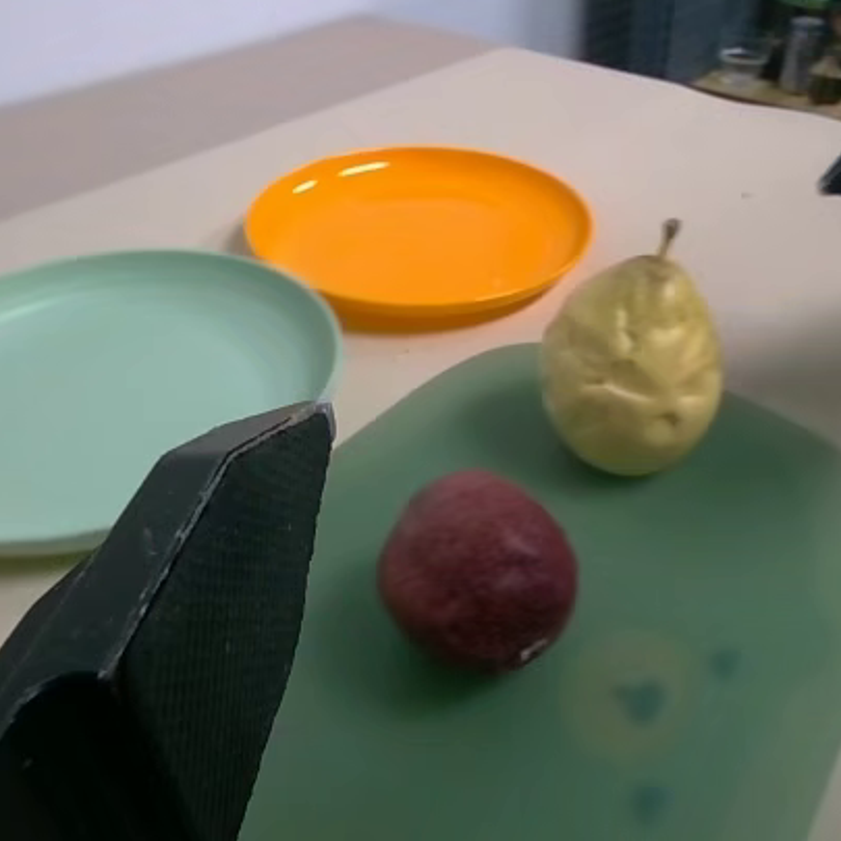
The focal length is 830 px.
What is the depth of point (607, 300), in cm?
29.2
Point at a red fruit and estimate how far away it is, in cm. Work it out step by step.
Pixel: (478, 567)
Opposite edges: (395, 523), (566, 625)
Apparent size = sqrt((566 - 395)**2 + (625 - 523)**2) = 199 px
Physical size ~ 5.7 cm
Distance from the camera = focal length * physical size / apparent size = 830 * 5.7 / 199 = 23.8 cm
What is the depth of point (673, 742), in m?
0.234
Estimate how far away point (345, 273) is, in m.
0.439
